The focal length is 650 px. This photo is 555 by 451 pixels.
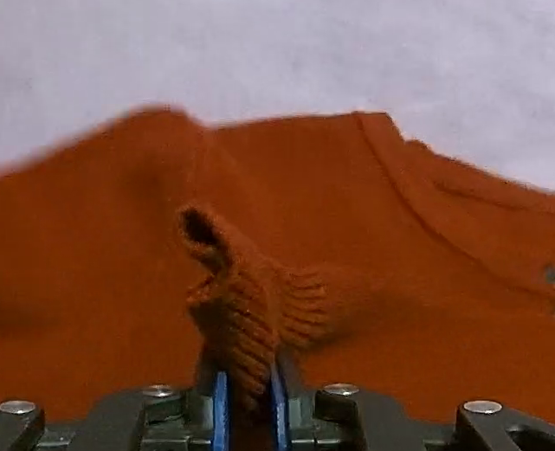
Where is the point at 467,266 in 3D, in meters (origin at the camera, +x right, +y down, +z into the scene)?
(0.085, 0.018, 0.281)

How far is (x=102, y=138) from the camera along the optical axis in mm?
264

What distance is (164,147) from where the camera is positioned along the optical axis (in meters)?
0.266

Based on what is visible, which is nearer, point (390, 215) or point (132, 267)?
point (132, 267)

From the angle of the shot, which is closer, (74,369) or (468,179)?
(74,369)

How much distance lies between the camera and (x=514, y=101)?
1.294ft

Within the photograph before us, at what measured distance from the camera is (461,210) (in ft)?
0.993

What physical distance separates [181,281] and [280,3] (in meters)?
0.227

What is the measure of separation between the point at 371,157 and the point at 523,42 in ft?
0.761

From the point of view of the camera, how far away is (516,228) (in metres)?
0.307

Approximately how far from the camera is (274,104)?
32.6 centimetres

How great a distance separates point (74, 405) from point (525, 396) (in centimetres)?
16.9

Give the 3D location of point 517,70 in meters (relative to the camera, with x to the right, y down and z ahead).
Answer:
(0.168, -0.107, 0.422)

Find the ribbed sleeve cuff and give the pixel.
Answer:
(249, 309)

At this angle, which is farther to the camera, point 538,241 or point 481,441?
point 538,241

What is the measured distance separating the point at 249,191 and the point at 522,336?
131 mm

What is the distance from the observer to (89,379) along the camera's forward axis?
205 mm

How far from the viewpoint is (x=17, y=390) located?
0.195 m
